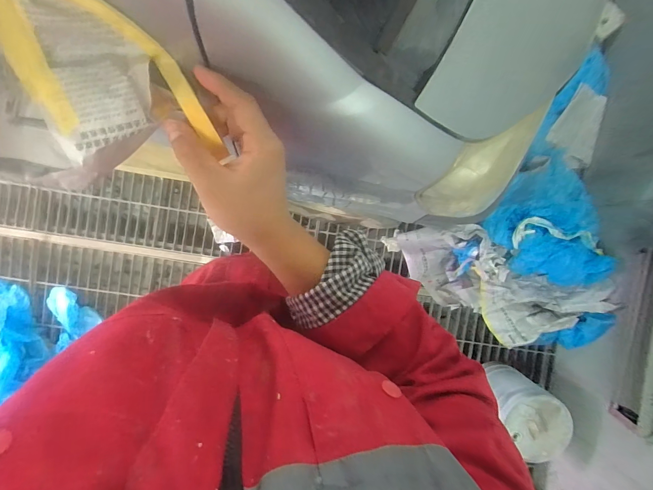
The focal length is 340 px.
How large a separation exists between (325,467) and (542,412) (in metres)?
1.361

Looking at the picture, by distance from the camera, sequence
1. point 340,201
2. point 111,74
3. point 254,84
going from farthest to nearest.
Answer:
point 340,201, point 254,84, point 111,74

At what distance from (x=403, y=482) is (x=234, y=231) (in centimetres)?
22.2

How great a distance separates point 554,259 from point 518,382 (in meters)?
0.476

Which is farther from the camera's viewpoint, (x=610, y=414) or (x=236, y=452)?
(x=610, y=414)

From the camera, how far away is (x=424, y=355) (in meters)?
0.339

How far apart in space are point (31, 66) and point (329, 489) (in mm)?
331

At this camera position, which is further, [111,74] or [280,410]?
[111,74]

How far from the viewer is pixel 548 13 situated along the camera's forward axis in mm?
583

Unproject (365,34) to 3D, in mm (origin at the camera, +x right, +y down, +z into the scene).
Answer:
(35, -187, 306)

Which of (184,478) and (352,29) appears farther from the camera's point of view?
(352,29)

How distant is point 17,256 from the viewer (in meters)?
1.387

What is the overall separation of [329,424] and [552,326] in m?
1.451

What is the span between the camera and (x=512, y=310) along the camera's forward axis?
1374 millimetres

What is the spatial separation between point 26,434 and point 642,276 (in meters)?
1.446

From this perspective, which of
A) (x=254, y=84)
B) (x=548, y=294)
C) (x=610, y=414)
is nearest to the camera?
(x=254, y=84)

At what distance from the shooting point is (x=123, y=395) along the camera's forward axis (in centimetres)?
21.3

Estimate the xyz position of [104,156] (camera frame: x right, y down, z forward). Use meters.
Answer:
(-0.183, -0.073, 0.283)

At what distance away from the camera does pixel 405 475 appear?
199 millimetres

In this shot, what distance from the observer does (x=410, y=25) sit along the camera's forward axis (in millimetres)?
333

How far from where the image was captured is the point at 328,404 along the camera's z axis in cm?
22.8

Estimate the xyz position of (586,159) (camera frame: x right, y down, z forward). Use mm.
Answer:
(1121, -369, 1474)

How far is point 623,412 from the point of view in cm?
106.6
